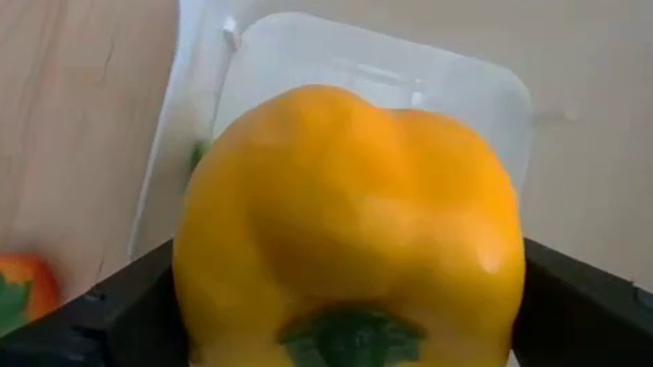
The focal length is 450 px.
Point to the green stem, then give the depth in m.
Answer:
(352, 352), 0.076 m

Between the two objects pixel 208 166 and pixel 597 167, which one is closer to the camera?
pixel 208 166

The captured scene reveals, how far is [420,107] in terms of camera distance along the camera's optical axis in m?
0.176

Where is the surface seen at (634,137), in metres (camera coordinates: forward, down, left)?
(0.135, -0.013, -0.090)

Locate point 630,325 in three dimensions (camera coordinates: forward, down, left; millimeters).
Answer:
(67, 21, -44)

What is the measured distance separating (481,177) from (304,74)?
105 mm

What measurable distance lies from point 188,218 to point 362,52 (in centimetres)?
11.7

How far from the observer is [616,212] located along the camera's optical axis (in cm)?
13.5

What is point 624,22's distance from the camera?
0.129 metres

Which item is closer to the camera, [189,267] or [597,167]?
[189,267]

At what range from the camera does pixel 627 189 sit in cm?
13.3

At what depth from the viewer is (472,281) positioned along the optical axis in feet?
0.244

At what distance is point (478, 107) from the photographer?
179mm

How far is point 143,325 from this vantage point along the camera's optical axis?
7.0cm

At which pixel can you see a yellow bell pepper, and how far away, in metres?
(351, 269), 0.072 metres

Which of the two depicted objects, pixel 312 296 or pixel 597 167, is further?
pixel 597 167

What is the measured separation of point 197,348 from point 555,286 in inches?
2.64

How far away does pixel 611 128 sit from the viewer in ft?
0.477

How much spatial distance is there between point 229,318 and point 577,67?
0.146 m
